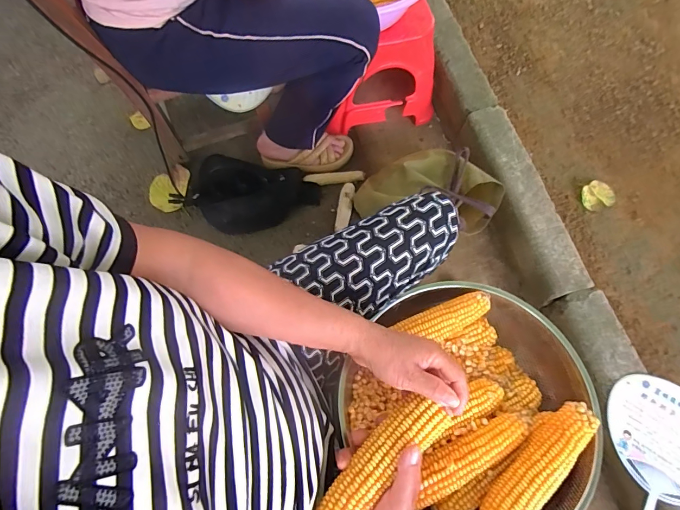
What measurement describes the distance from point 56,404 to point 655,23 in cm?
176.6

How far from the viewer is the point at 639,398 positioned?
2.330 feet

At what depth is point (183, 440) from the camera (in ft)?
0.787

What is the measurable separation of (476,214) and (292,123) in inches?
18.46

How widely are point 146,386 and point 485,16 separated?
1.417 meters

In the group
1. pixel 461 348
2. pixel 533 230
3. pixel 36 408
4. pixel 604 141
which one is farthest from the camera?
pixel 604 141

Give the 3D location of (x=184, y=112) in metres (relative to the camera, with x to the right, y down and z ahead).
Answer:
(-0.452, -0.415, 1.097)

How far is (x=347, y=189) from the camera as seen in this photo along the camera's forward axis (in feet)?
3.213

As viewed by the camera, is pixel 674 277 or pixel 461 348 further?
pixel 674 277

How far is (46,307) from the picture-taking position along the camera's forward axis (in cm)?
19.5

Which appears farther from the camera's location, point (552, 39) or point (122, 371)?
point (552, 39)

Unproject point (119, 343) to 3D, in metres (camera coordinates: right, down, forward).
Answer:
(-0.133, 0.053, 0.227)

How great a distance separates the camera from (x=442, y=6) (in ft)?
3.483

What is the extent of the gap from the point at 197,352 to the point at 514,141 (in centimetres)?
89.8

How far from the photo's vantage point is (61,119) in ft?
3.644

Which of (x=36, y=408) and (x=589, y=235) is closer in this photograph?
(x=36, y=408)

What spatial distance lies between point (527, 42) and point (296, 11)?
2.830 ft

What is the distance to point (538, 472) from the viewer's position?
41.4 centimetres

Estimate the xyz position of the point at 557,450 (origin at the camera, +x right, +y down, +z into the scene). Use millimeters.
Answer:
(242, 217, 418)

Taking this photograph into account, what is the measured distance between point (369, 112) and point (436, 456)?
83.2 centimetres

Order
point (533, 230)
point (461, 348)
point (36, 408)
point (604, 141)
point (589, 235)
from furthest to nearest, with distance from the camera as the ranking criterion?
point (604, 141) → point (589, 235) → point (533, 230) → point (461, 348) → point (36, 408)

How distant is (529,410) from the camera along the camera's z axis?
48.6 centimetres

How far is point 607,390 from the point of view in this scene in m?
0.720
